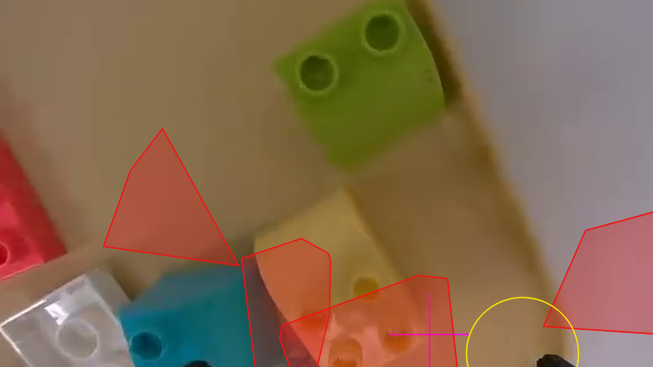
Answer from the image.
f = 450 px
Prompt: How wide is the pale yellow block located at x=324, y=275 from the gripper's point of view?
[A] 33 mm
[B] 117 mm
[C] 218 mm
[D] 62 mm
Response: A

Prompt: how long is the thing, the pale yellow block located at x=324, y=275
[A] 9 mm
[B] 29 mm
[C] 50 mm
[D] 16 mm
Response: C

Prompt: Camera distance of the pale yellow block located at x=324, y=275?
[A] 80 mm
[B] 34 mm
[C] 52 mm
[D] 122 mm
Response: D

